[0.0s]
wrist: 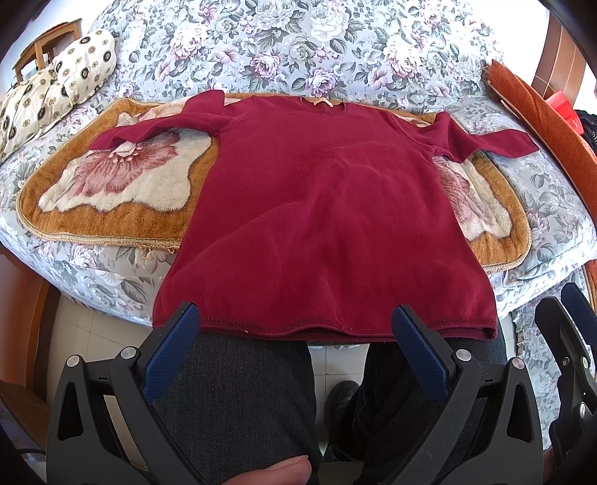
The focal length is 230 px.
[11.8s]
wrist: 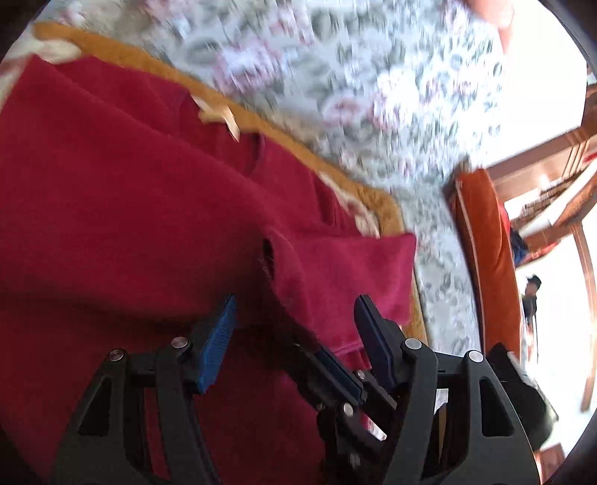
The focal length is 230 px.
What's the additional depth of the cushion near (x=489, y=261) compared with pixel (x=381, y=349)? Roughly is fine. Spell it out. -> twelve inches
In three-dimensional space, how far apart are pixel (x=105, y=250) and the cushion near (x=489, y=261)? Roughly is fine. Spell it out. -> twenty-four inches
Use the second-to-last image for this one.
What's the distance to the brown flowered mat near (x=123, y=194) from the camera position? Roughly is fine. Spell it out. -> eleven inches
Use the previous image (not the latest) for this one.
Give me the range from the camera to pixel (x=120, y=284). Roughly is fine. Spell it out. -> ten inches
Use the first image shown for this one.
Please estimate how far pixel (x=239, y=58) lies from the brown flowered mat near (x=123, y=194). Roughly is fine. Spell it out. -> eighteen inches
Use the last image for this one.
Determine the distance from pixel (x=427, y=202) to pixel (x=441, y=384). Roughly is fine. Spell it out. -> twenty inches
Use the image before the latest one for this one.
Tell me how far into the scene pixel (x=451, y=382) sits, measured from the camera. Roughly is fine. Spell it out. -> two inches
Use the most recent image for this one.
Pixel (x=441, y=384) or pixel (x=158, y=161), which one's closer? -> pixel (x=441, y=384)
